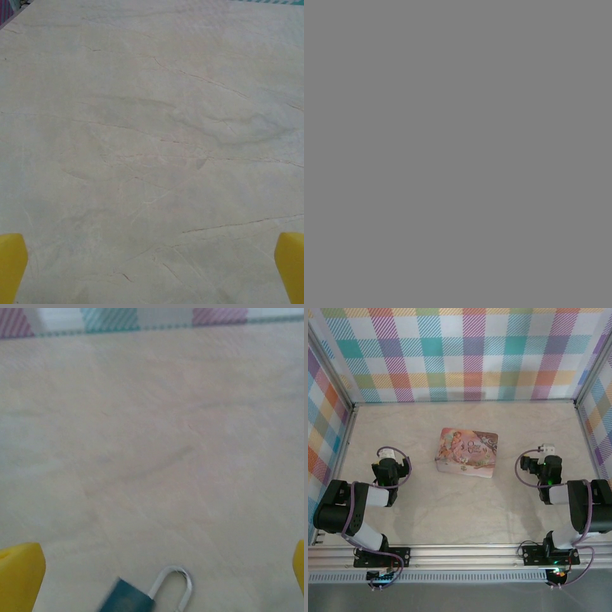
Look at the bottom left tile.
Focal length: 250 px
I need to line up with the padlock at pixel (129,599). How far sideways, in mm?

20 mm left

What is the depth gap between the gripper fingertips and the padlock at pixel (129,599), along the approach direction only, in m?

0.018 m

